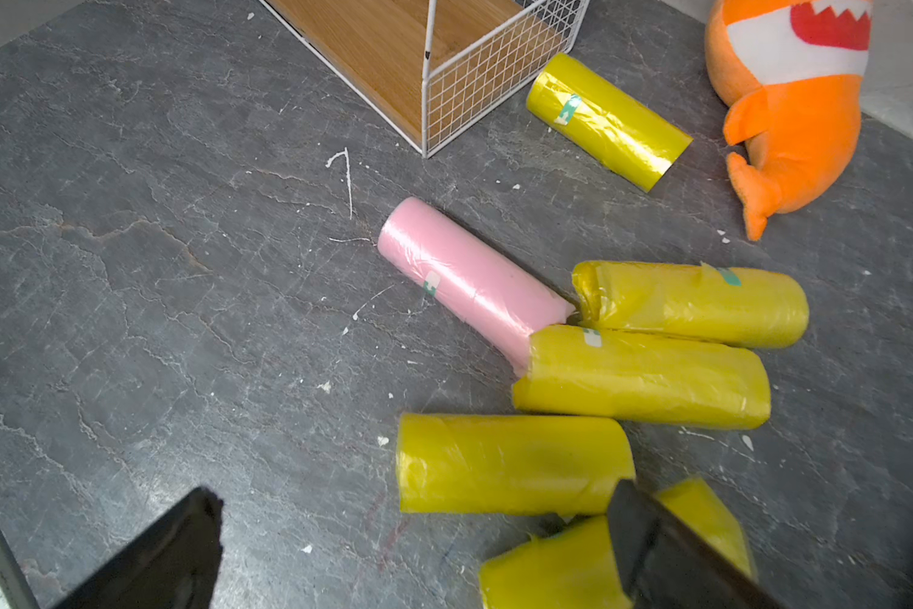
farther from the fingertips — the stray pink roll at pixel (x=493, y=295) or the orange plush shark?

The orange plush shark

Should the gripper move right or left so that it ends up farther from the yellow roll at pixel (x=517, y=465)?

Left

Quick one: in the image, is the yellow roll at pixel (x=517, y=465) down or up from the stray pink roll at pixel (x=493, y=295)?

Down

